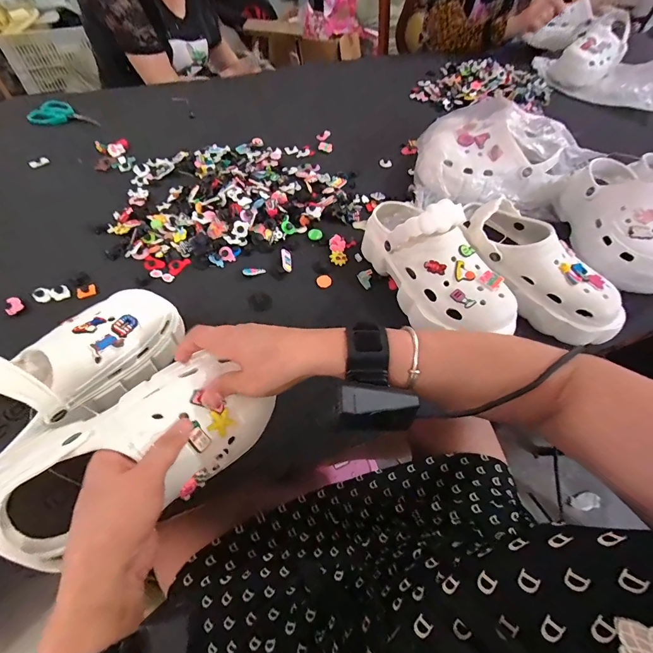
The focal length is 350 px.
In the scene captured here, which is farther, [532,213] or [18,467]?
[532,213]

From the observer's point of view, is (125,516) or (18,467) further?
(18,467)

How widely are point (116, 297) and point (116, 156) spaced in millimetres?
426

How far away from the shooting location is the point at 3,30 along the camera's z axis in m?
1.791

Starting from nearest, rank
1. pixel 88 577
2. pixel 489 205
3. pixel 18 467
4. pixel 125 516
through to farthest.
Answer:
pixel 88 577
pixel 125 516
pixel 18 467
pixel 489 205

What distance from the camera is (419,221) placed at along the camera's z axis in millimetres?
443

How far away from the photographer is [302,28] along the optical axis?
2138 mm

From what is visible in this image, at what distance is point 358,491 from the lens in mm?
583

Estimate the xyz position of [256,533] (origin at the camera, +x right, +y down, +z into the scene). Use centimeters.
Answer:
(-10.6, 31.2, 52.9)

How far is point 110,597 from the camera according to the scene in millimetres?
222

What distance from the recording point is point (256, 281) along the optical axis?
1.756ft

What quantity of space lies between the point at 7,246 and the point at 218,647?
651 millimetres

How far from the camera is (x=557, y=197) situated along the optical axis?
62.3 centimetres

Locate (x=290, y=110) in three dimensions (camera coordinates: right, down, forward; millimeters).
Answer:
(-227, -1350, 2199)

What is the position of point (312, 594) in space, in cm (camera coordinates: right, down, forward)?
(-1.8, 35.7, 46.8)

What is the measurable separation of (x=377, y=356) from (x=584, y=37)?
113.4 centimetres

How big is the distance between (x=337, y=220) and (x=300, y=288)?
164 millimetres

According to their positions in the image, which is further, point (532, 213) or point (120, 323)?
point (532, 213)

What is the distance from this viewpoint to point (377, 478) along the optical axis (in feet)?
1.940

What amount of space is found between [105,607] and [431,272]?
0.443 metres

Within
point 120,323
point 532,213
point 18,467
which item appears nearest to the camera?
point 18,467

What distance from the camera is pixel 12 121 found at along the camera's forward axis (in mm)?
747

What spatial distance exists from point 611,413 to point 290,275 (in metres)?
0.417
